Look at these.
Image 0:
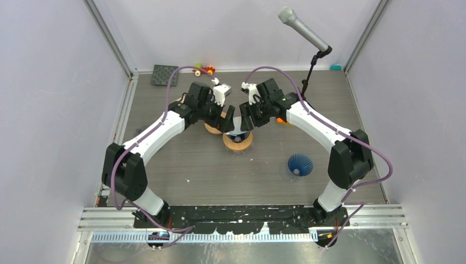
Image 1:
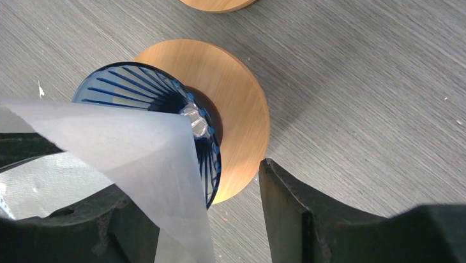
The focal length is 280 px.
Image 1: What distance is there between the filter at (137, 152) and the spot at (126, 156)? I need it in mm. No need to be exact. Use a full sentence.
The 3D distance between the filter at (137, 152) and the spot at (126, 156) comes to 4 millimeters.
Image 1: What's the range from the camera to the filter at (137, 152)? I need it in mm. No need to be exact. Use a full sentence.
The camera sees the filter at (137, 152) at a depth of 96 millimeters.
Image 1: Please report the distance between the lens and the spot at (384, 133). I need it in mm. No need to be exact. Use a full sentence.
The estimated depth of the spot at (384, 133) from the camera is 246 millimeters.
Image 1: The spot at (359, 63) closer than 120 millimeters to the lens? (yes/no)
no
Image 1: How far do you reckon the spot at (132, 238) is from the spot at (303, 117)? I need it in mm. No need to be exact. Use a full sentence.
The segment joining the spot at (132, 238) and the spot at (303, 117) has a length of 206 millimeters.
